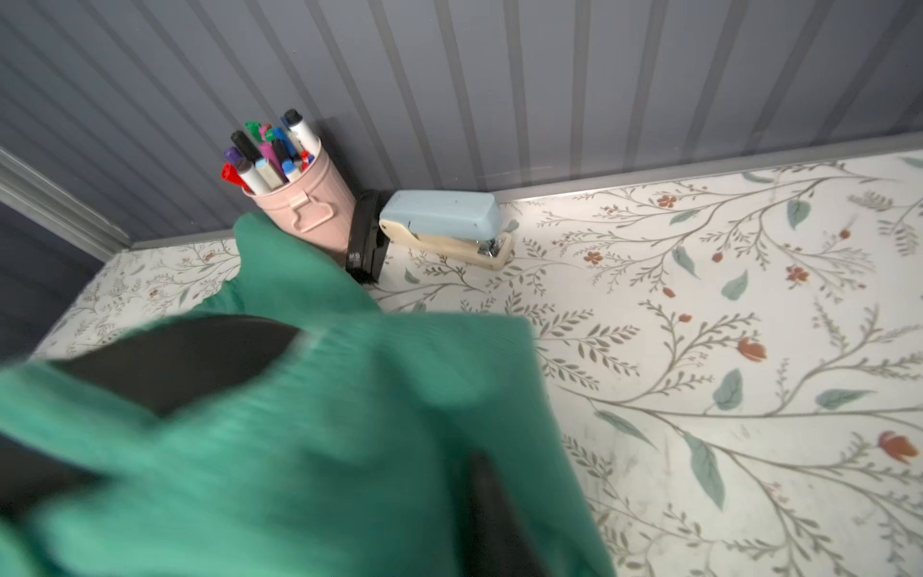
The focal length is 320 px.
<question>Looking at this frame, how far are the fingertips from the pale blue stapler at column 450, row 223 (centimeters)? Answer in a sentence.</question>
<answer>The pale blue stapler at column 450, row 223 lies roughly 23.7 cm from the fingertips.</answer>
<question>how far are the fingertips from the black stapler at column 367, row 251 (centimeters)? Answer in a sentence.</question>
<answer>The gap from the gripper tips to the black stapler at column 367, row 251 is around 28.4 cm.</answer>
